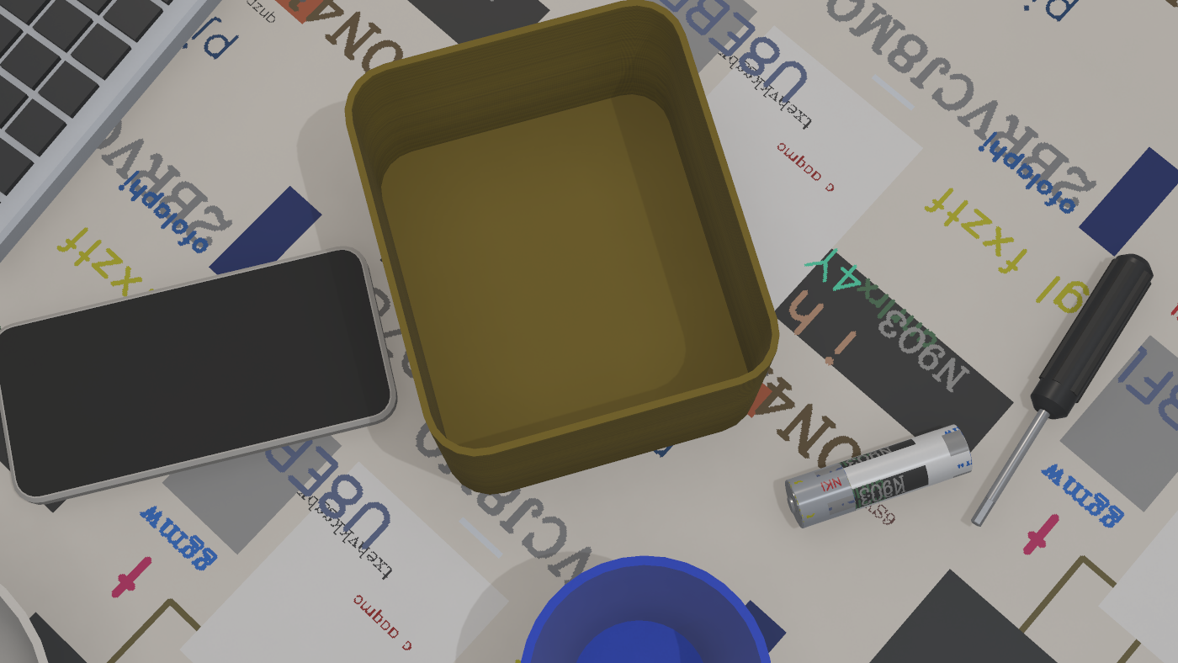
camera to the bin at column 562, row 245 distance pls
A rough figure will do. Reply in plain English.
The bin at column 562, row 245 sits 64 cm from the camera.
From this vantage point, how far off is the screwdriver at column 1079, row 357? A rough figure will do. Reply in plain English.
The distance between the lens and the screwdriver at column 1079, row 357 is 61 cm.
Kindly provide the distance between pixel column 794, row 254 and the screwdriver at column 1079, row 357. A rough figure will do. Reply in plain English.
A string stretched from pixel column 794, row 254 to the screwdriver at column 1079, row 357 would measure 11 cm.
